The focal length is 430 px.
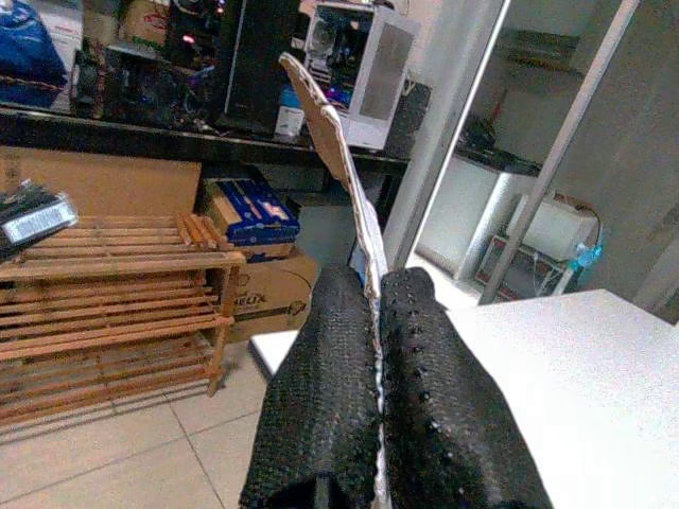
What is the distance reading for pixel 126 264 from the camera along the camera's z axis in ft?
2.950

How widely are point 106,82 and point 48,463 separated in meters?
0.887

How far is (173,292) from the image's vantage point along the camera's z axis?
3.774ft

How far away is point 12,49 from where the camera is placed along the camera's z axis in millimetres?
1084

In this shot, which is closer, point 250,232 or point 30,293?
point 30,293

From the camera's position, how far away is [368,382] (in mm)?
64

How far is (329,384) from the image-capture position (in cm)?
6.1

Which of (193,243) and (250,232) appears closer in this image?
(193,243)

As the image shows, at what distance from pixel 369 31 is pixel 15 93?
0.962 m

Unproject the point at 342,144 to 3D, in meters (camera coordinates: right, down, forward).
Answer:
(0.001, -0.026, 0.108)

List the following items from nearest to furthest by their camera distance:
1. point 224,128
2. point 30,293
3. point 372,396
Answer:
point 372,396
point 30,293
point 224,128

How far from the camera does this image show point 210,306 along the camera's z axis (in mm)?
1148

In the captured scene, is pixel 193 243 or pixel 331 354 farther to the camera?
pixel 193 243

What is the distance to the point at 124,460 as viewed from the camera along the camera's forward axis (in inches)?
37.79

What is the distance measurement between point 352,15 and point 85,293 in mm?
1164

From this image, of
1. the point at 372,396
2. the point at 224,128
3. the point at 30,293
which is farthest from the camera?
the point at 224,128

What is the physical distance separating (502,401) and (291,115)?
1.393 metres

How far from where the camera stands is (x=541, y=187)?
151.7 centimetres

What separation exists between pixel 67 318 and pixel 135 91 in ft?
2.049

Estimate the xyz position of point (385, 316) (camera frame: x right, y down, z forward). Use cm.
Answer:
(0.9, 1.3, 8.3)

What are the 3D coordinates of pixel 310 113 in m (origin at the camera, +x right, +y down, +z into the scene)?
(-0.008, -0.036, 0.114)

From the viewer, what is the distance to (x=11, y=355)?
0.843 meters

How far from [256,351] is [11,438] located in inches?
35.75
